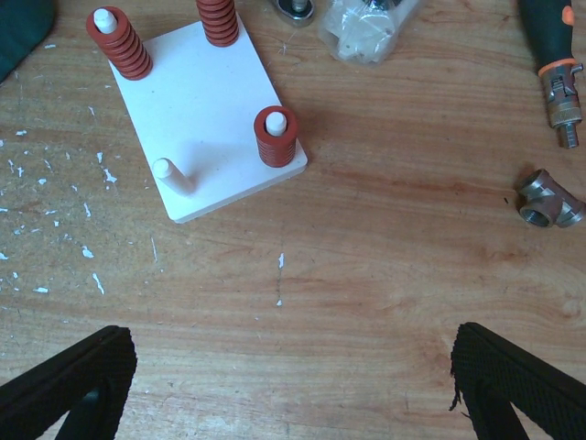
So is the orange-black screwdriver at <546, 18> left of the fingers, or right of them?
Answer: Right.
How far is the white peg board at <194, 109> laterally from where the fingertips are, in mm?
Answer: 85 mm to the left.
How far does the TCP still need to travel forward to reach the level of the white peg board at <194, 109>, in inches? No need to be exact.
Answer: 9 in.
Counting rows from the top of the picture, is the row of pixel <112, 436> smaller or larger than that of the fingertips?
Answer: Larger.
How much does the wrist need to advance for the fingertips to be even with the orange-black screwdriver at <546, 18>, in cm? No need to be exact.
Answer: 28 cm.
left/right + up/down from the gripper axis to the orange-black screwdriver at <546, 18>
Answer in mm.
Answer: 215 mm to the right, 89 mm up.
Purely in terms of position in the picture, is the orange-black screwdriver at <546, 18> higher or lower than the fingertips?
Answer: Higher.
